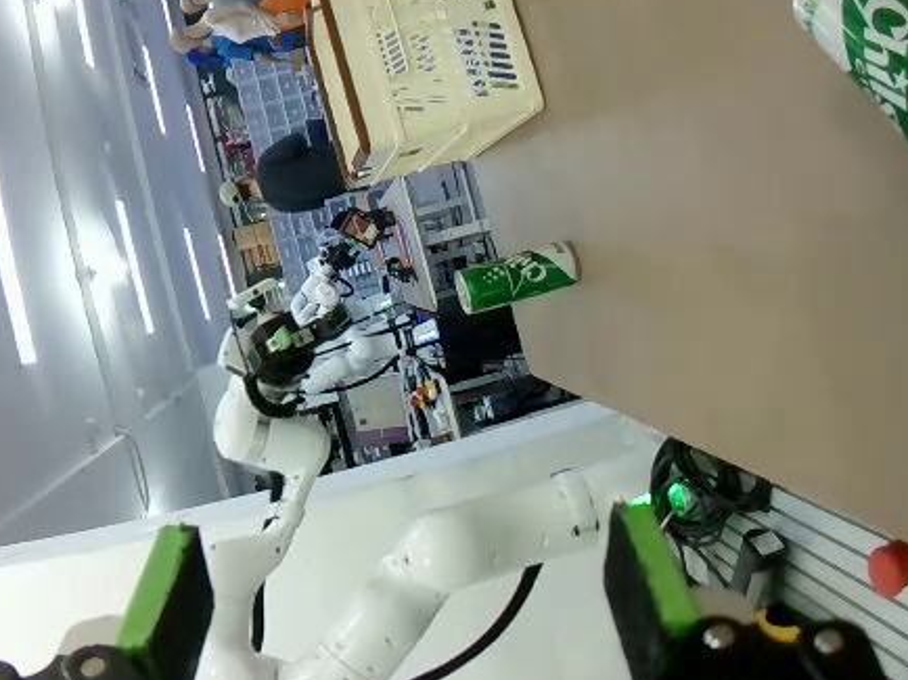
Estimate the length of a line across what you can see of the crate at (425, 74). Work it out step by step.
Physical size: about 21.7 cm
Edge pixels: (316, 64), (515, 15)
Apparent size = sqrt((515 - 316)^2 + (64 - 15)^2) = 205 px
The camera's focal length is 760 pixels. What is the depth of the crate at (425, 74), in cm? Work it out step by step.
Distance from the camera = focal length * physical size / apparent size = 760 * 21.7 / 205 = 80.4 cm
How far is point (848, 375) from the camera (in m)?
0.353
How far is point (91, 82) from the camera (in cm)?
498.1
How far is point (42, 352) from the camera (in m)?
3.496
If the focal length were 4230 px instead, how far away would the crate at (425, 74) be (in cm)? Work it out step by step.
Distance from the camera = focal length * physical size / apparent size = 4230 * 21.7 / 205 = 447.8 cm
